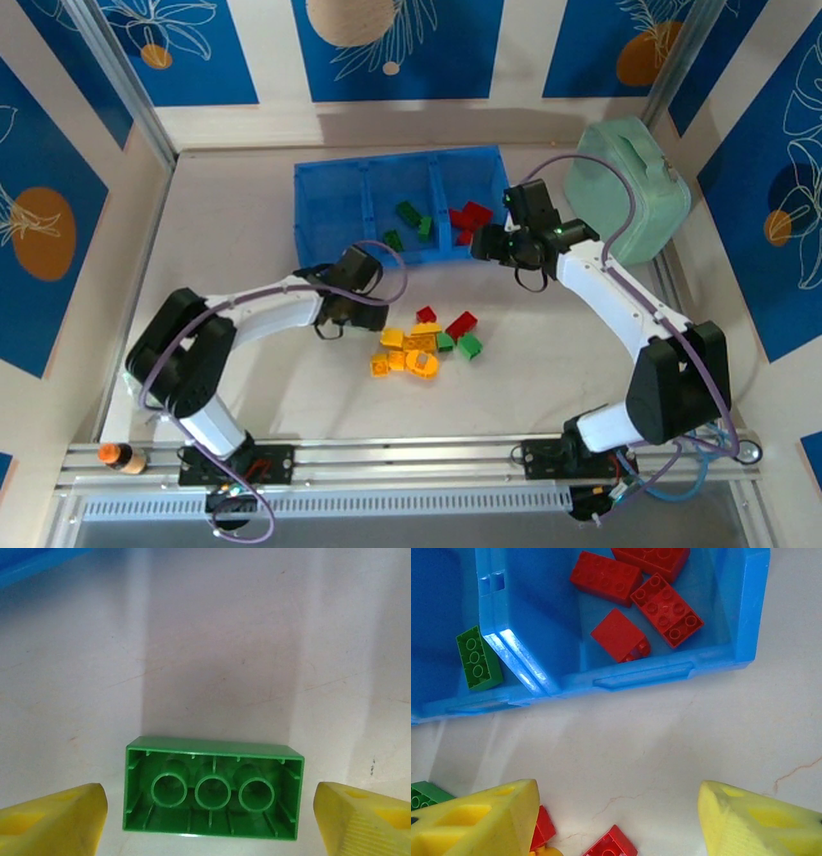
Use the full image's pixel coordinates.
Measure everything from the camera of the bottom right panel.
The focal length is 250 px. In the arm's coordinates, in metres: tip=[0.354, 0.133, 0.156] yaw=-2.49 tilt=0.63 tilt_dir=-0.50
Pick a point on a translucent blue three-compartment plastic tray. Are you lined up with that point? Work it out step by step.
Translucent blue three-compartment plastic tray: at (745, 612)
Spot straight below the gripper: (661, 754)
Offset right in the picture: about 0.056 m
Offset up in the picture: about 0.087 m
Picture right, in the arm's axes = (cos(yaw), sin(yaw)) = (cos(-2.49), sin(-2.49)) = (-0.795, -0.606)
Picture up, in the arm's axes = (-sin(yaw), cos(yaw)) = (0.606, -0.795)
Move = offset right * picture right + offset up * picture up = 0.056 * (-0.795, -0.606) + 0.087 * (0.606, -0.795) = (0.008, -0.103) m
Target = tip + move = (0.354, 0.133) + (0.008, -0.103) = (0.362, 0.030) m
Length of the move = sqrt(0.008^2 + (-0.103)^2) = 0.103 m
Lined up (within 0.02 m)? 0.103 >= 0.02, so no
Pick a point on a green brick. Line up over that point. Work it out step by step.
Green brick: at (478, 657)
Spot straight below the gripper: (661, 754)
Offset right in the picture: about -0.189 m
Offset up in the picture: about 0.097 m
Picture right, in the arm's axes = (cos(yaw), sin(yaw)) = (cos(-2.49), sin(-2.49)) = (-0.795, -0.606)
Picture up, in the arm's axes = (-sin(yaw), cos(yaw)) = (0.606, -0.795)
Move = offset right * picture right + offset up * picture up = -0.189 * (-0.795, -0.606) + 0.097 * (0.606, -0.795) = (0.209, 0.037) m
Target = tip + move = (0.354, 0.133) + (0.209, 0.037) = (0.563, 0.170) m
Length of the move = sqrt(0.209^2 + 0.037^2) = 0.212 m
Lined up already (within 0.02 m)? 0.212 >= 0.02, so no
